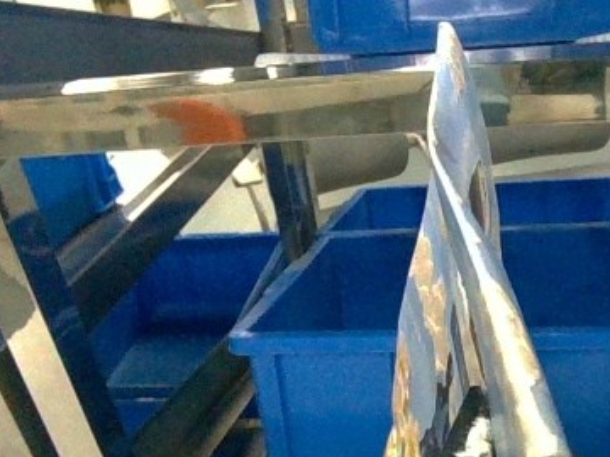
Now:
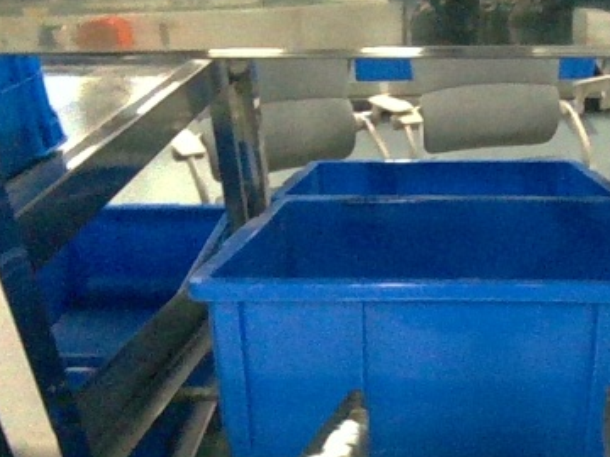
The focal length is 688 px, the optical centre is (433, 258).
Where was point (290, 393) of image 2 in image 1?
[328, 437]
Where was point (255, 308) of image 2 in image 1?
[291, 360]
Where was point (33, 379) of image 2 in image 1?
[90, 431]
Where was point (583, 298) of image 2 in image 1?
[605, 345]
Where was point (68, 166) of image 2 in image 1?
[127, 219]
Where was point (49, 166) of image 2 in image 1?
[109, 221]
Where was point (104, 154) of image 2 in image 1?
[157, 206]
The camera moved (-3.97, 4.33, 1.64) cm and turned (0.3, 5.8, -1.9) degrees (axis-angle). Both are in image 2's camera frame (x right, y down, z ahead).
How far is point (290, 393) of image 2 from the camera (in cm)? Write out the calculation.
Same point in image 1: (328, 437)
Lens distortion: small
Without the rotation = (328, 437) rotated by (-0.3, -5.8, 1.9) degrees = (249, 440)
Shift in y = 440 - 393 = 47 px
Pixels from centre = 440 - 258 = 182 px
Depth = (focal length * move down - pixels from centre * move ahead) / shift = (688 * 4.33 - 182 * 1.64) / 47 = (2979.04 - 298.48) / 47 = 2680.56 / 47 = 57.0 cm
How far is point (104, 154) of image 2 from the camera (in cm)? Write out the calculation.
Same point in image 1: (157, 206)
Lens distortion: small
Without the rotation = (157, 206) rotated by (-0.3, -5.8, 1.9) degrees = (75, 196)
Shift in y = 196 - 154 = 42 px
Pixels from centre = 196 - 258 = -62 px
Depth = (focal length * move down - pixels from centre * move ahead) / shift = (688 * 4.33 - (-62) * 1.64) / 42 = (2979.04 - (-101.68)) / 42 = 3080.72 / 42 = 73.4 cm
